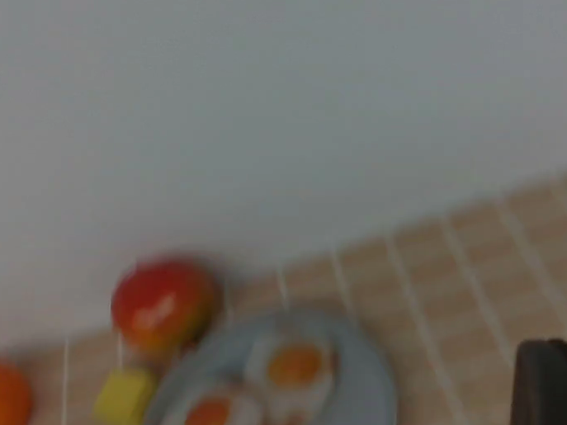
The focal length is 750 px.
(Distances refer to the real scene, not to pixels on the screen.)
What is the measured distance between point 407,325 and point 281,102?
0.188 metres

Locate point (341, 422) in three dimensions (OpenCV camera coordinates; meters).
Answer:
(0.040, 0.144, 0.512)

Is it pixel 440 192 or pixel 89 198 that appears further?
pixel 440 192

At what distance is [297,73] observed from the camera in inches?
20.14

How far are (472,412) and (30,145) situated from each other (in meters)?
0.345

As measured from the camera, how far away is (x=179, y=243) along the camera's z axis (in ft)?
2.002

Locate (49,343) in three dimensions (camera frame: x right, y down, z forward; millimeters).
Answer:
(-202, 114, 665)

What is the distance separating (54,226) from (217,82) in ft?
0.573

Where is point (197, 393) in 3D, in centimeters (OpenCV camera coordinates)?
(-6.3, 13.4, 55.9)

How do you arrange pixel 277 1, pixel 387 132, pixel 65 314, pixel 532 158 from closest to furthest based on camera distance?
1. pixel 277 1
2. pixel 387 132
3. pixel 532 158
4. pixel 65 314

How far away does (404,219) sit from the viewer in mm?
623

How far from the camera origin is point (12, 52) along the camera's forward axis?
469 millimetres

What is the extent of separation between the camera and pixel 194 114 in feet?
1.712

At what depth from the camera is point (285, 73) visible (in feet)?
1.673

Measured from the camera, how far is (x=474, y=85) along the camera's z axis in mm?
541

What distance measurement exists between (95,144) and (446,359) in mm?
287

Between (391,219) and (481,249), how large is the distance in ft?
0.274

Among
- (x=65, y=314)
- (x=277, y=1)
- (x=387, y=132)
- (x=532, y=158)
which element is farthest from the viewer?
(x=65, y=314)

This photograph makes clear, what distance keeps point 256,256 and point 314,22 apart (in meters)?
0.224

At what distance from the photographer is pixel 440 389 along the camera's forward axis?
505 millimetres

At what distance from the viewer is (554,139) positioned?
59.1 cm

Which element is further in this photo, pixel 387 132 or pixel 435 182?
pixel 435 182

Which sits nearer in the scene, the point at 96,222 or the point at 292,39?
the point at 292,39
